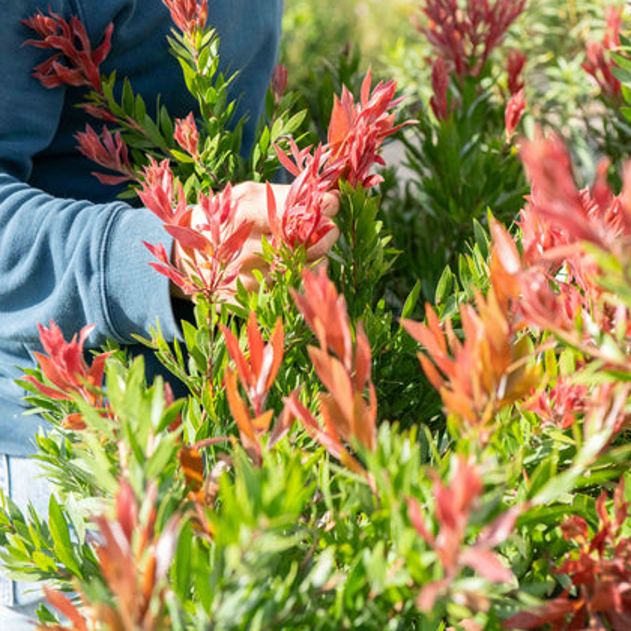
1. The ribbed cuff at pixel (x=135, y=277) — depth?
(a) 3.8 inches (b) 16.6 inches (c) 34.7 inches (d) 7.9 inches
(c)
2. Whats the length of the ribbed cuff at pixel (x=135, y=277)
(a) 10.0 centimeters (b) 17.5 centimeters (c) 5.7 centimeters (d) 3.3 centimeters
(a)
